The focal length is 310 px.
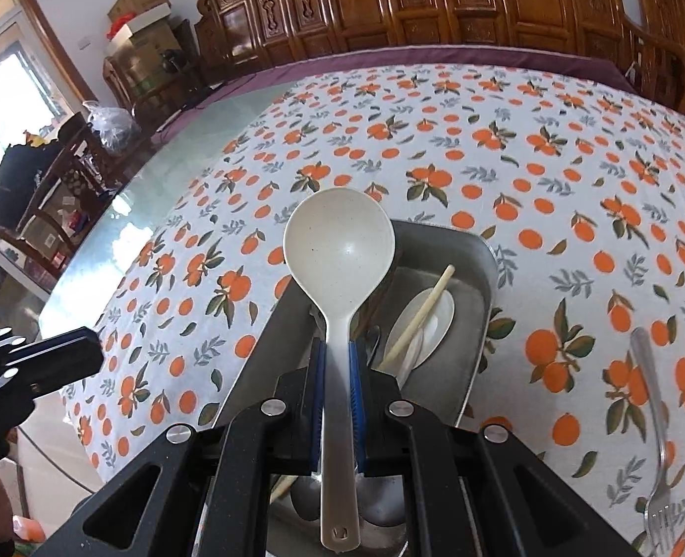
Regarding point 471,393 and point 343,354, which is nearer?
point 343,354

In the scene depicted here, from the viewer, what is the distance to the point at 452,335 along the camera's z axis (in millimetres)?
195

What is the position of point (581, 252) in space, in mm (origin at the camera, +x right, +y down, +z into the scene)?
(196, -20, 193)

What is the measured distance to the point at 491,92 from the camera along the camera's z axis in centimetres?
35.7

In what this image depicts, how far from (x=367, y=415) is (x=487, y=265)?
0.131 metres

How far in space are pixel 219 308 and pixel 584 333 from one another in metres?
0.310

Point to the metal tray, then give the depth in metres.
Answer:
(480, 336), 0.189 metres

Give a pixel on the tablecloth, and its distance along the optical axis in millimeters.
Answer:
(561, 148), 259 millimeters

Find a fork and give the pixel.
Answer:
(661, 455)

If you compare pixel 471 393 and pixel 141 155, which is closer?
pixel 471 393

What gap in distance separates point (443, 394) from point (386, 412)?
0.382 feet

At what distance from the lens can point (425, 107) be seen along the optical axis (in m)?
0.372

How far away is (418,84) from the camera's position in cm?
42.4

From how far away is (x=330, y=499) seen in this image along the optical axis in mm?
76

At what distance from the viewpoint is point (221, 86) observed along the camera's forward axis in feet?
4.383

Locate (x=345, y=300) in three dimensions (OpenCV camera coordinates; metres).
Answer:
(0.002, 0.010, 0.142)

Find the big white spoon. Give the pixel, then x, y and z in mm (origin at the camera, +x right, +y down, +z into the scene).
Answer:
(339, 249), at (-1, -14, 154)

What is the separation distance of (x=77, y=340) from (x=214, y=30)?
6.297ft

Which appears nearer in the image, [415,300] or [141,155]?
[415,300]

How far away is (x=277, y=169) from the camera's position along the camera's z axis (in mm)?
383

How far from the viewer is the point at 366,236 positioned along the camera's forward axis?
153 millimetres
